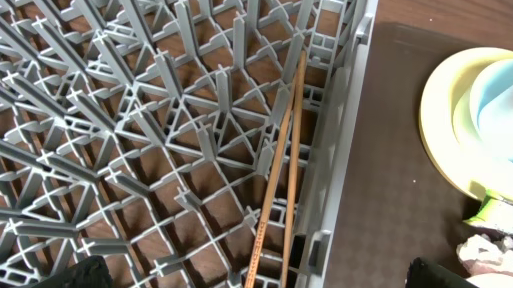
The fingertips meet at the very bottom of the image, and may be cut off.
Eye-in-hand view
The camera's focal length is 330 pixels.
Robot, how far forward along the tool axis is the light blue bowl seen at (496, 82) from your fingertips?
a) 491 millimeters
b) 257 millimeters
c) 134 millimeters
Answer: b
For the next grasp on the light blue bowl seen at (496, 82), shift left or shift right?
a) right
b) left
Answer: a
